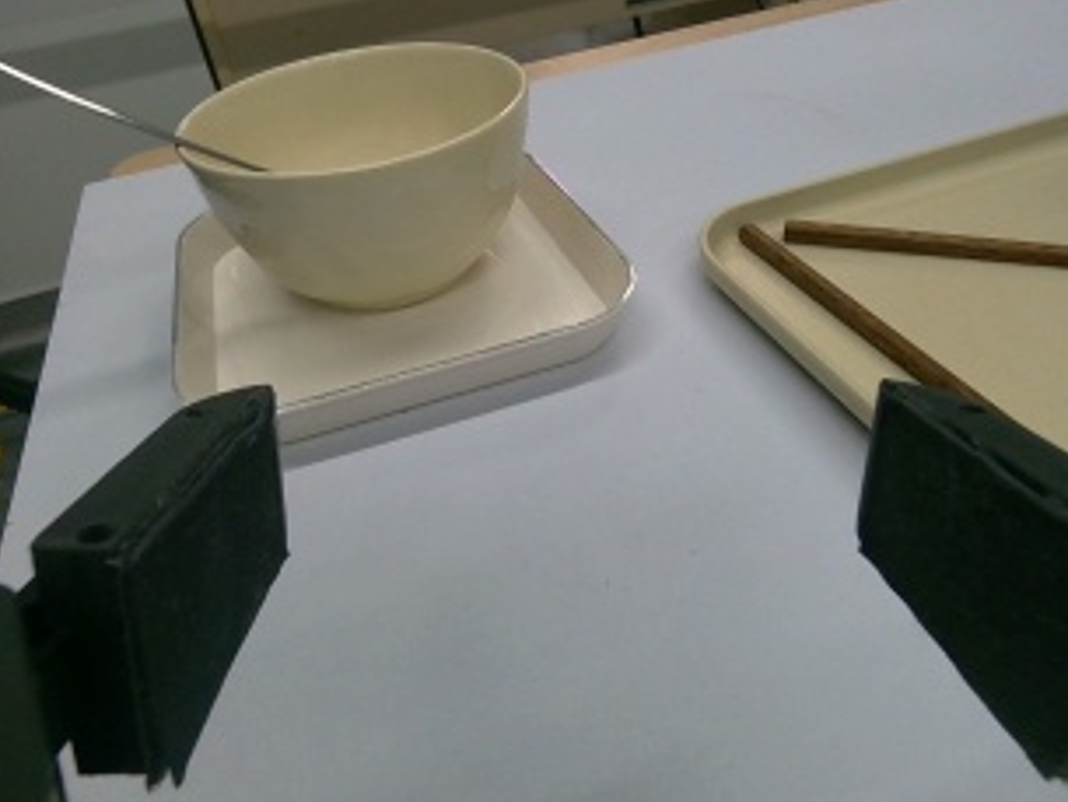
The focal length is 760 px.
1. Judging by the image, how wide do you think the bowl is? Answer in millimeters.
103mm
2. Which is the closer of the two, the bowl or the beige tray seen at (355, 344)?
The beige tray
